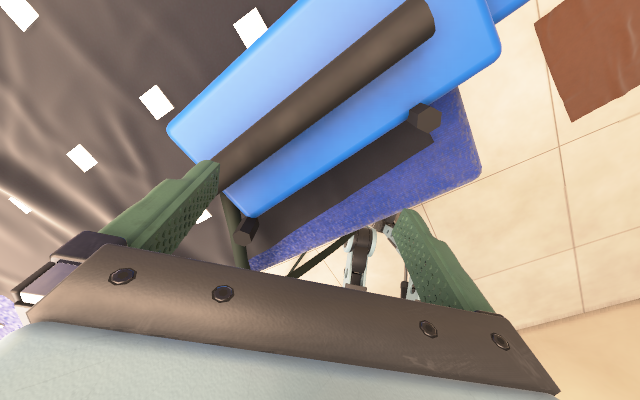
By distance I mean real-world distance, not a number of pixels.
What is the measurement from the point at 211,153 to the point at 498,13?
21.7 centimetres

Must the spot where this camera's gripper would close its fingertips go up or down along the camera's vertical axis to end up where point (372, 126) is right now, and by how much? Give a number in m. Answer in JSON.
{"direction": "up", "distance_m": 0.052}

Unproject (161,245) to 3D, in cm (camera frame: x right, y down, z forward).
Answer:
(-5.6, 1.6, 8.9)

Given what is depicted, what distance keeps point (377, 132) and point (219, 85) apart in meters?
0.11

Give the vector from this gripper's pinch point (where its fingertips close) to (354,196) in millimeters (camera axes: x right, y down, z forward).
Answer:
(44, -4, 134)

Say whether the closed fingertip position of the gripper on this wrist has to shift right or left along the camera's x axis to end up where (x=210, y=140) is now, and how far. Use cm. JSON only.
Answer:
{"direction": "left", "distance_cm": 7.7}

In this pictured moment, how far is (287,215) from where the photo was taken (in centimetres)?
30.2

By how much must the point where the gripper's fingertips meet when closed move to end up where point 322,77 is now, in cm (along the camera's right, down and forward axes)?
(0.6, -6.8, -1.4)

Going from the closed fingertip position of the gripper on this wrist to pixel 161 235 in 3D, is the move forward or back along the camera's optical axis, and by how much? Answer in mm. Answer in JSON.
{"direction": "back", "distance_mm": 66}

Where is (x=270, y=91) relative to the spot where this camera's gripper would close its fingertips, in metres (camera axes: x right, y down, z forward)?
(-0.029, -0.073, 0.016)

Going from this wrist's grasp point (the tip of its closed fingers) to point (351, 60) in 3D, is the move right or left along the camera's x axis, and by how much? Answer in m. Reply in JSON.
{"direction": "right", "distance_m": 0.021}

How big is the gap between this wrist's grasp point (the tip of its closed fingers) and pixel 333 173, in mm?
125

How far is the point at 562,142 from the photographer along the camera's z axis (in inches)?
41.86

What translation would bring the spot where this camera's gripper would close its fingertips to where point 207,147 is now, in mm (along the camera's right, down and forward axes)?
(-80, -40, 37)

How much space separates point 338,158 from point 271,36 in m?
0.09

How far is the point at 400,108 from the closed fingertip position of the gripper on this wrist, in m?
0.09

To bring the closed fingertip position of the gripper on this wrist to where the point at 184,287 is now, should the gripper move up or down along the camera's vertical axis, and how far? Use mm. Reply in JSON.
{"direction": "down", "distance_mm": 19}

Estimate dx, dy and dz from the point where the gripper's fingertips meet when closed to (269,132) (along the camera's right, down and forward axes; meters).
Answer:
(-0.026, -0.041, -0.001)

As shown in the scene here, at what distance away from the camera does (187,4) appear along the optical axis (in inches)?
8.30

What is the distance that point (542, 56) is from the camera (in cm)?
92.7
